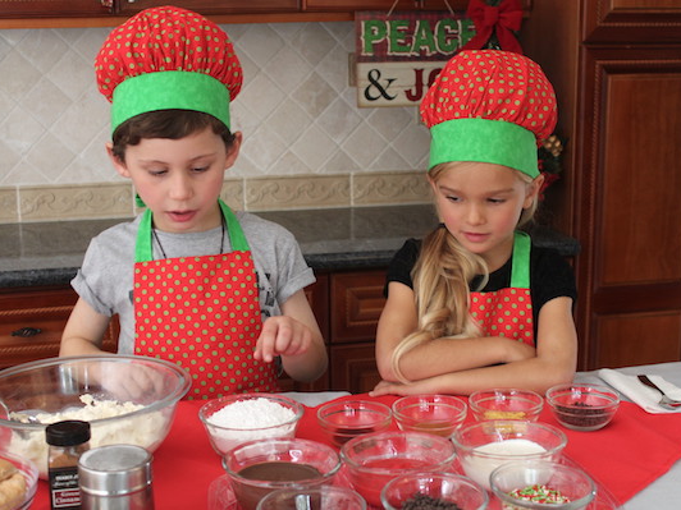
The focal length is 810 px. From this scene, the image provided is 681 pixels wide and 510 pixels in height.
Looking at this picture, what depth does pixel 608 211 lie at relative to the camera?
244 centimetres

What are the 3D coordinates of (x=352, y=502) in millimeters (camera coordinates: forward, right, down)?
(837, 13, 258)

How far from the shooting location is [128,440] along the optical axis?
0.98m

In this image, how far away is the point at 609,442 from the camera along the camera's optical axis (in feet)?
3.65

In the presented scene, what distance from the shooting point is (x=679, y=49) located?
7.90 ft

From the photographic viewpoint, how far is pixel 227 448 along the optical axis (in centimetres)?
102

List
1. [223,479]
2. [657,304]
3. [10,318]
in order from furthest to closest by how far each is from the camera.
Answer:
[657,304], [10,318], [223,479]

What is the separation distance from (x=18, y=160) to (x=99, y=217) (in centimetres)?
31

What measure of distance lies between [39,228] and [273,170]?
786 mm

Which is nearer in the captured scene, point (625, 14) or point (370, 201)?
point (625, 14)

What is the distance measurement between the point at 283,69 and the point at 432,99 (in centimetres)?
136

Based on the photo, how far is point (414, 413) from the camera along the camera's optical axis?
1133 mm

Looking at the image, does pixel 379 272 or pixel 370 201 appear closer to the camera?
pixel 379 272

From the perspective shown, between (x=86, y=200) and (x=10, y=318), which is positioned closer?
(x=10, y=318)

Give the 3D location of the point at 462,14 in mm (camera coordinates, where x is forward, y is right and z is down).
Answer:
(2522, 382, -753)

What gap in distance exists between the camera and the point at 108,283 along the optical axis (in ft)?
5.07

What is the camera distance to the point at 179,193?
1329 mm

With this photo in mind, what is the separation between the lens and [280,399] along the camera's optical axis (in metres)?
1.13

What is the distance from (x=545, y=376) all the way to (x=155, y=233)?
2.56 feet

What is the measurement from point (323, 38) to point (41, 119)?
0.96 meters

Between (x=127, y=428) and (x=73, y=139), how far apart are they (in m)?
1.88

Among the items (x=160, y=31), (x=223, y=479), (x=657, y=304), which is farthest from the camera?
(x=657, y=304)

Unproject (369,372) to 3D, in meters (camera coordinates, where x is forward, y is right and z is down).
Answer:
(2.38, 0.09, 0.35)
